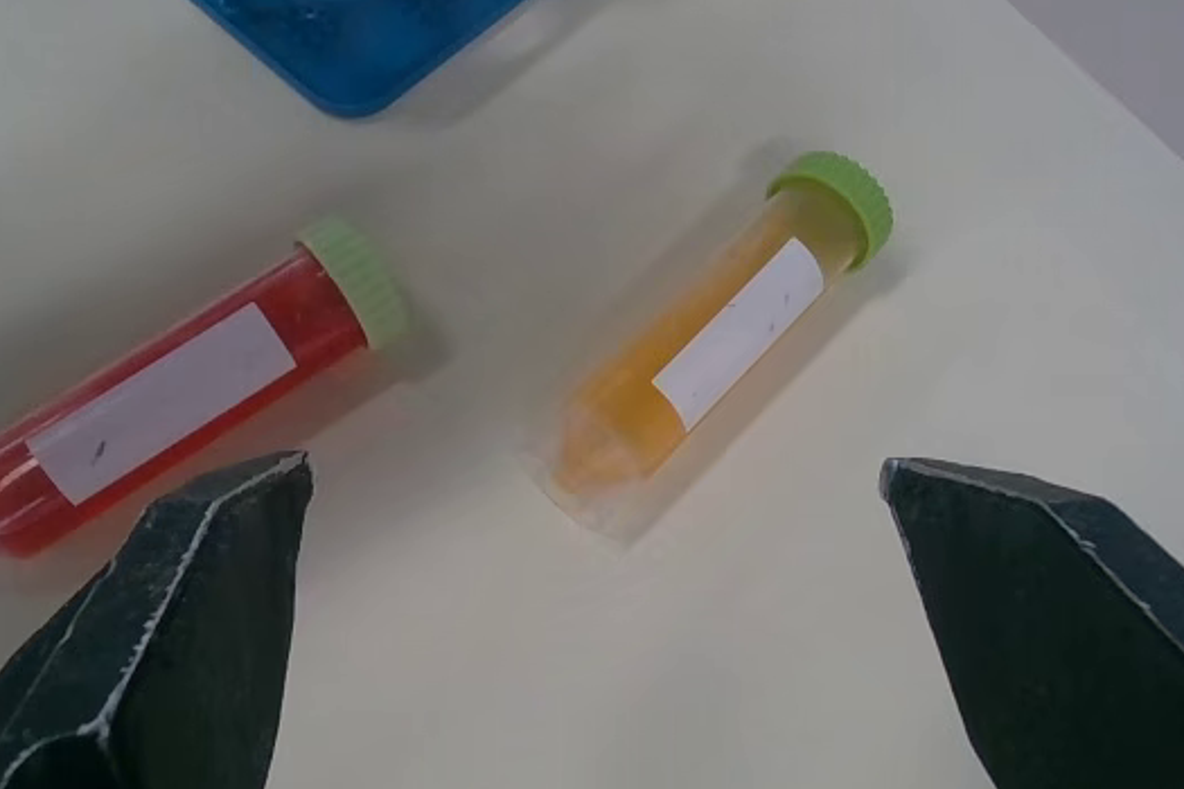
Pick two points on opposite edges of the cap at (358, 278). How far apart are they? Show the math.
Actual span ≈ 3.7 cm
Edge pixels: (320, 222), (399, 337)
Apparent span = √((399 - 320)² + (337 - 222)²) = 140 px
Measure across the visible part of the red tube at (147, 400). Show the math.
Actual span ≈ 2.6 cm
Edge pixels: (122, 361), (184, 458)
Apparent span = √((184 - 122)² + (458 - 361)²) = 115 px
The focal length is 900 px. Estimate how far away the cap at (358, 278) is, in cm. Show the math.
Depth = focal length × actual span / apparent span = 900 × 3.7 / 140 = 23.8 cm
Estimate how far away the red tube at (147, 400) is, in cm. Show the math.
Depth = focal length × actual span / apparent span = 900 × 2.6 / 115 = 20.3 cm
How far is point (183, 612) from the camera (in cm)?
6.5
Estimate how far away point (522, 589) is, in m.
0.222
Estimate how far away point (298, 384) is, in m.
0.215
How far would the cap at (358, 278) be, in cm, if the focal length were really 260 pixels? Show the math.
Depth = focal length × actual span / apparent span = 260 × 3.7 / 140 = 6.9 cm
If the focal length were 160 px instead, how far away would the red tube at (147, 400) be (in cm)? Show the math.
Depth = focal length × actual span / apparent span = 160 × 2.6 / 115 = 3.6 cm
